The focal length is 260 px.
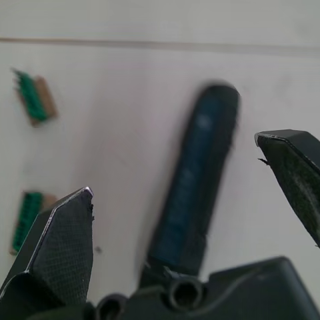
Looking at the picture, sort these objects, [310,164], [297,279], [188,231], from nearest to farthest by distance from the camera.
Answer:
[297,279]
[310,164]
[188,231]

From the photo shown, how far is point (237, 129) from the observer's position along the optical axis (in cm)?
21.8

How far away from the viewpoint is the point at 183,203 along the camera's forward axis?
174 mm

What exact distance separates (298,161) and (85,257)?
0.073m

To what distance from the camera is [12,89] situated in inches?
8.10

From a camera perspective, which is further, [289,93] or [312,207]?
[289,93]

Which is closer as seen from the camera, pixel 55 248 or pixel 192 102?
pixel 55 248

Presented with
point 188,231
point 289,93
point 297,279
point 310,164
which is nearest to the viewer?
point 297,279

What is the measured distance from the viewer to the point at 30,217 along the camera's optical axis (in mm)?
174

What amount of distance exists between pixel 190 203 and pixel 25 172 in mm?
121

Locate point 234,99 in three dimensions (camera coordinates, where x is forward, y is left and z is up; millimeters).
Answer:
(204, -58, 47)

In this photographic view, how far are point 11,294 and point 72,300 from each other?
0.017m

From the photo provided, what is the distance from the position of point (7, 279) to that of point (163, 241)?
0.380ft

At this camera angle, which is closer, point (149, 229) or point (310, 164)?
point (310, 164)

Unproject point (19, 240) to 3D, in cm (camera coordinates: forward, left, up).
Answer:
(17.1, 9.4, -5.4)

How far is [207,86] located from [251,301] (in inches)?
8.04

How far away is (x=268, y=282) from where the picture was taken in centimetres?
4.8

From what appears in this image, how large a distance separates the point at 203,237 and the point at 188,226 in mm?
15

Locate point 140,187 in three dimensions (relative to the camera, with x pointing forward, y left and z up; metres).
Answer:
(0.198, 0.015, -0.021)

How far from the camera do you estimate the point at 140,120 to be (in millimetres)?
213

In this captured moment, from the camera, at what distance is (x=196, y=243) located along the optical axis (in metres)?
0.171

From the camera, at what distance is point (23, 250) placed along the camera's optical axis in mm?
68

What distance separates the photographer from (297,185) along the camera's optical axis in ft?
0.258
